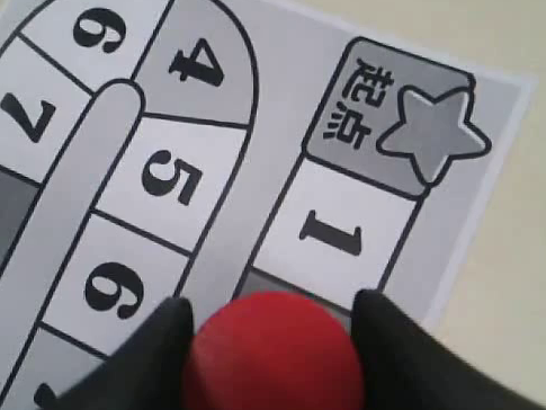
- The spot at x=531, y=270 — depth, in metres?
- 0.187 m
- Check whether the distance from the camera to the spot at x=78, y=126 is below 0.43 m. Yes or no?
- Yes
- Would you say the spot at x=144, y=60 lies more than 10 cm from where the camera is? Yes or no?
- Yes
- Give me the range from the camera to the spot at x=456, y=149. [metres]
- 0.196 m
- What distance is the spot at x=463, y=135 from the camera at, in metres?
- 0.197 m
